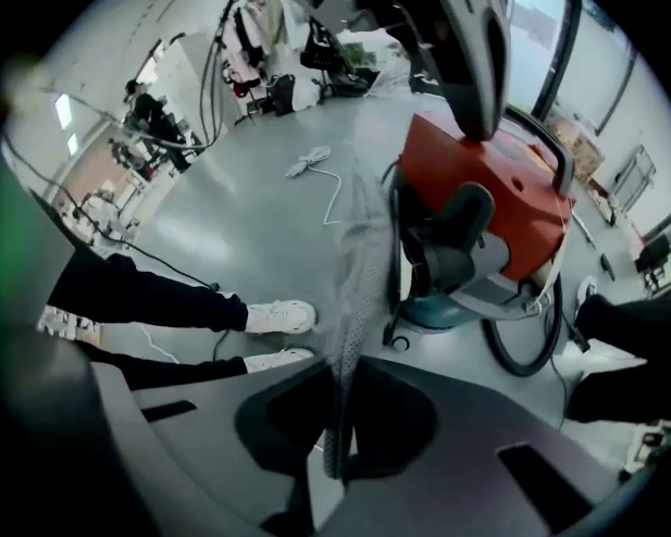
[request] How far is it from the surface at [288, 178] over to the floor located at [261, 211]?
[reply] Approximately 23.7 centimeters
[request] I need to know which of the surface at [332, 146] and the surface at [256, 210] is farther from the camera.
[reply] The surface at [332, 146]
